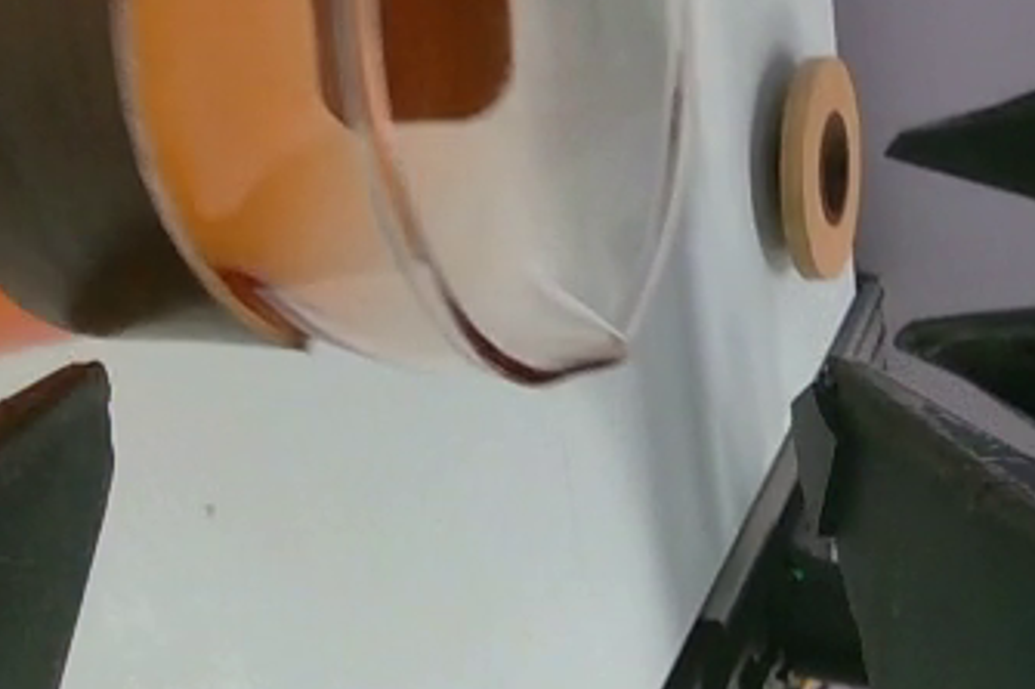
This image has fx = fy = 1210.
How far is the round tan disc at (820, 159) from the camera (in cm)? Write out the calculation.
Real size ≈ 11.4 cm
Edges: (820, 60), (820, 276)
Size in pixels = 276 − 60 = 216 px
Distance = focal length × real size / size in pixels = 1210 × 11.4 / 216 = 63.9 cm
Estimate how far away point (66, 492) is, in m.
0.131
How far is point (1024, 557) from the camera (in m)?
0.094
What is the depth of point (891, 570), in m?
0.123
